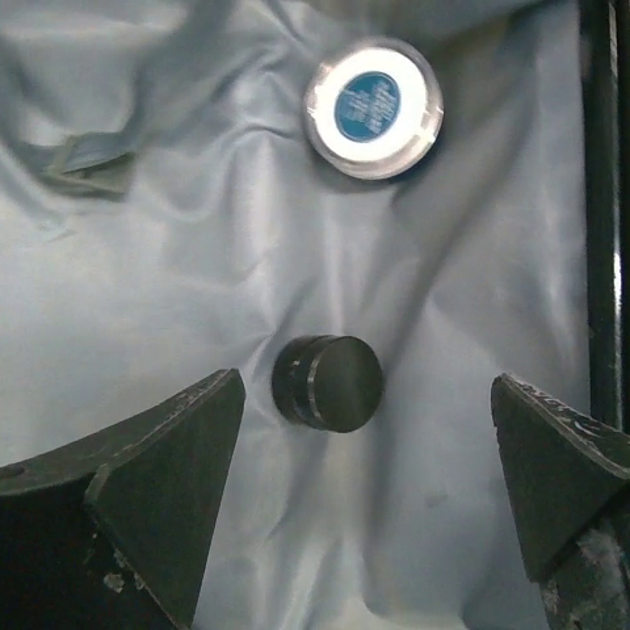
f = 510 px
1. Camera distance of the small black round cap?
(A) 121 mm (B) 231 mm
(B)
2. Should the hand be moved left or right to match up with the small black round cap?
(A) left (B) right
(A)
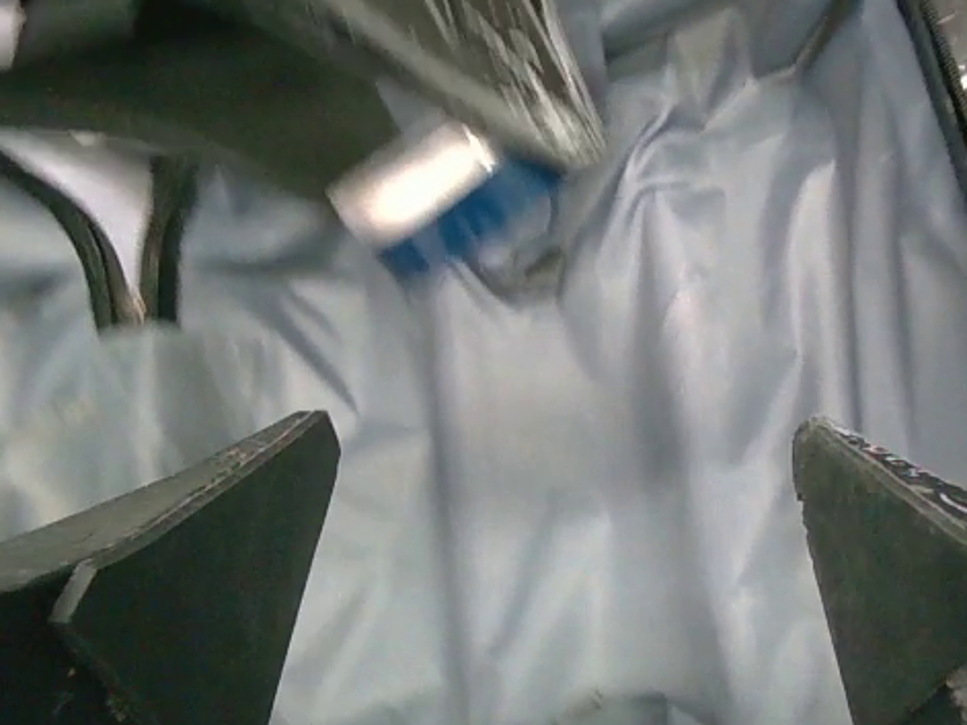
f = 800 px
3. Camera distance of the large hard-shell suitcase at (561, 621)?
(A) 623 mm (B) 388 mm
(B)
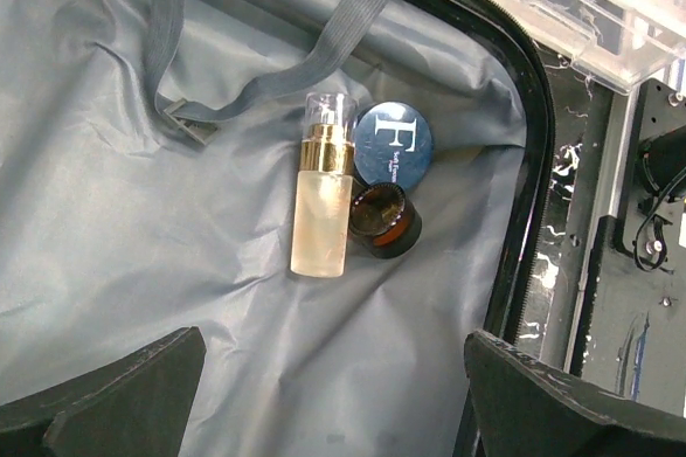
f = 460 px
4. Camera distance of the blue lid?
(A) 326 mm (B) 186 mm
(A)
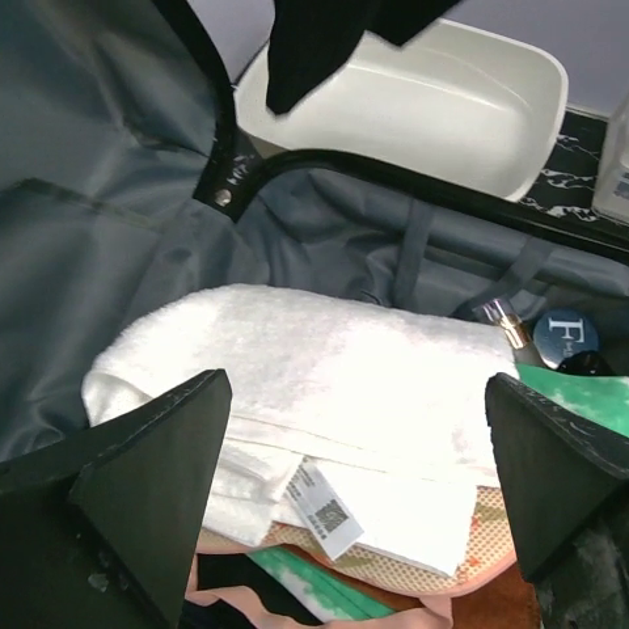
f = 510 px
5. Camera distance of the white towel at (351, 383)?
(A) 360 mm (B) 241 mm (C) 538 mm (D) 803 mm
(A)
